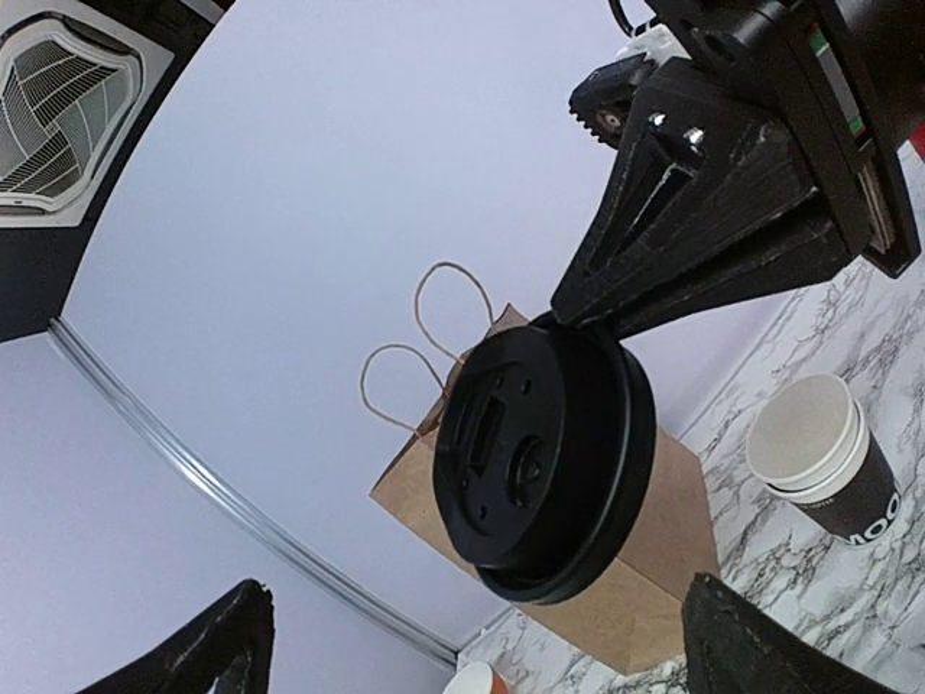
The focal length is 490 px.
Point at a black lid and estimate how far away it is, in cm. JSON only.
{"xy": [547, 430], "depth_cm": 11.7}
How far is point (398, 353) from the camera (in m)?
0.670
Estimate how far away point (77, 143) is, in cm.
156.4
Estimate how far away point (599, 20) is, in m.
0.560
